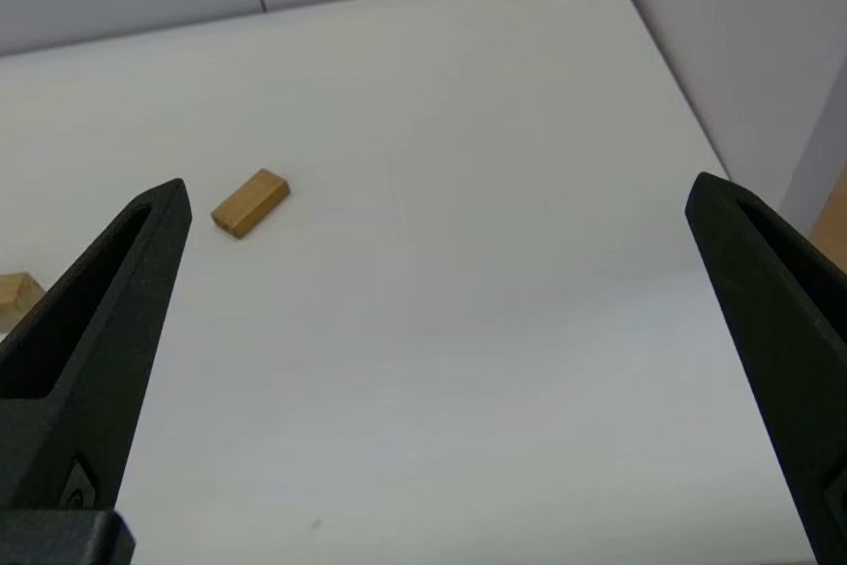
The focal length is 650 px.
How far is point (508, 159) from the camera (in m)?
0.512
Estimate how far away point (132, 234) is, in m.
0.109
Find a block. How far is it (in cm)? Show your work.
Position in the image: (266, 188)
Edge pixels: (222, 228), (280, 176)
Span in the image = sqrt((280 - 222)^2 + (228 - 176)^2) = 78 px
True span: about 6.1 cm
Distance = focal length * true span / span in the image = 650 * 6.1 / 78 = 50.8 cm
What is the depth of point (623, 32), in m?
0.593
